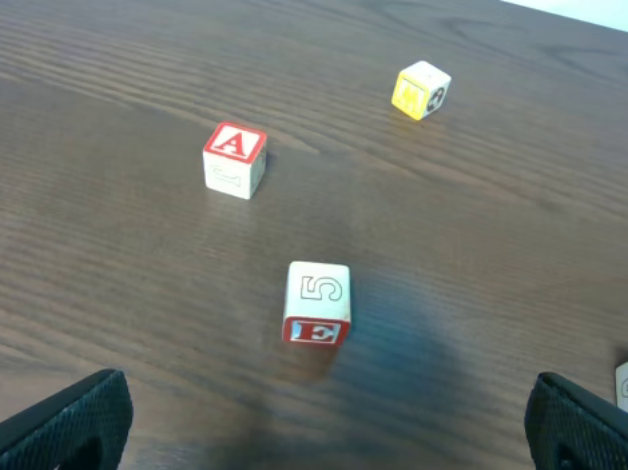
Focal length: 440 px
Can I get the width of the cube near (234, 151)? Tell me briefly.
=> Best guess: 3.6 cm.
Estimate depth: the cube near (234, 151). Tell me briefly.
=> Close to 25.1 cm.
